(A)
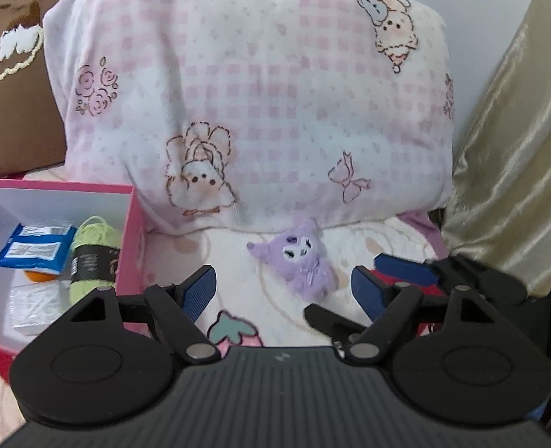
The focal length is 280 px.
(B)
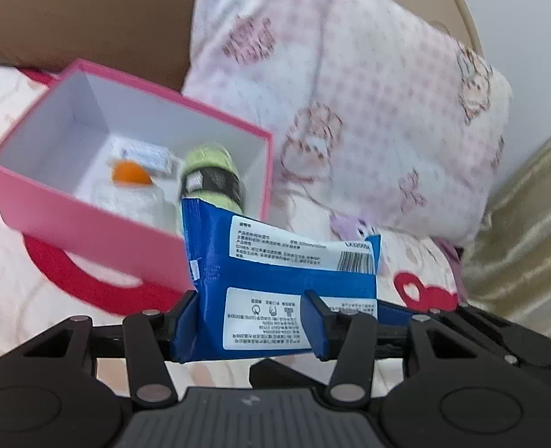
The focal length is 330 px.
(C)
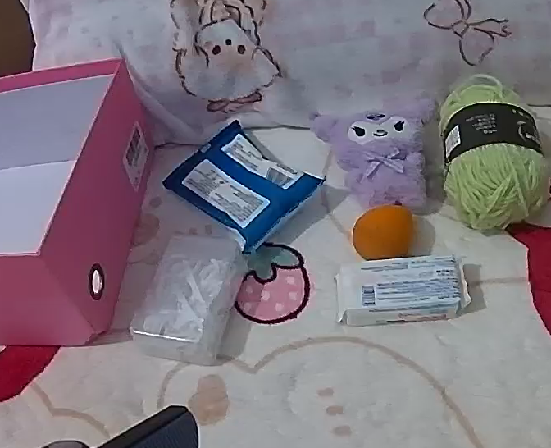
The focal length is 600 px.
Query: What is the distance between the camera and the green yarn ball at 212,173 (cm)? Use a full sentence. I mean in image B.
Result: The depth of the green yarn ball at 212,173 is 39.8cm.
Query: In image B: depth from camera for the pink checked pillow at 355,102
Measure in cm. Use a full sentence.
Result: From where the picture was taken, the pink checked pillow at 355,102 is about 49.7cm away.
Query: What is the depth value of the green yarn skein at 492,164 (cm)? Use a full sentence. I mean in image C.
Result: The distance between the camera and the green yarn skein at 492,164 comes out to 41.0cm.
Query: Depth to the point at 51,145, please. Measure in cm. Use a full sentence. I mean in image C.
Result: The z-distance from the camera to the point at 51,145 is 57.0cm.
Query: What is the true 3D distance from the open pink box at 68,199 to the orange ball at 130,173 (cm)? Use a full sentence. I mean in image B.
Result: From the open pink box at 68,199 to the orange ball at 130,173 it is 14.3cm.
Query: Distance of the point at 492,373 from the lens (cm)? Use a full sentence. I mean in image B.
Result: Relative to the camera, the point at 492,373 sits at a depth of 6.7cm.
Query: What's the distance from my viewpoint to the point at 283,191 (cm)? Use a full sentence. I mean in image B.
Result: The point at 283,191 appears at a camera distance of 53.9cm.
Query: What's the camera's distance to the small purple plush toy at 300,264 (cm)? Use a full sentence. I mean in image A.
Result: The picture puts the small purple plush toy at 300,264 at a depth of 36.1cm.
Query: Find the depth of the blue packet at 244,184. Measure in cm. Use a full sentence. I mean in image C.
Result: The camera sees the blue packet at 244,184 at a depth of 49.1cm.
